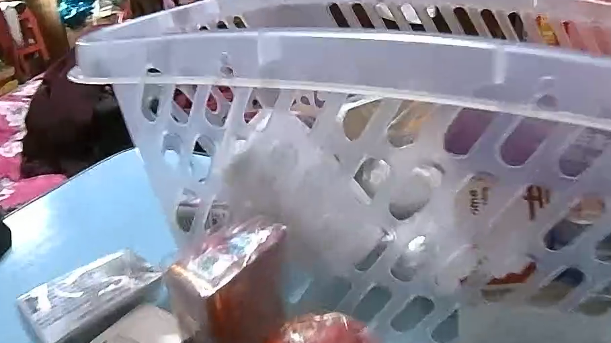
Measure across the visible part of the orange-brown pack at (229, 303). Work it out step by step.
True span ≈ 3.4 cm
Edges: (191, 331), (284, 264)
Apparent span = √((284 − 191)² + (331 − 264)²) = 115 px
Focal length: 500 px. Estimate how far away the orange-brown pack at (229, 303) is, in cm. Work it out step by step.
Distance from the camera = focal length × true span / apparent span = 500 × 3.4 / 115 = 14.8 cm
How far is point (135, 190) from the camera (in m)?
0.34
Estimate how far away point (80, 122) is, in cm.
104.2
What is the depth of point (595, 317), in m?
0.14
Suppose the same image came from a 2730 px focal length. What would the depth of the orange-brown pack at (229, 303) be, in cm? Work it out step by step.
Distance from the camera = focal length × true span / apparent span = 2730 × 3.4 / 115 = 80.7 cm
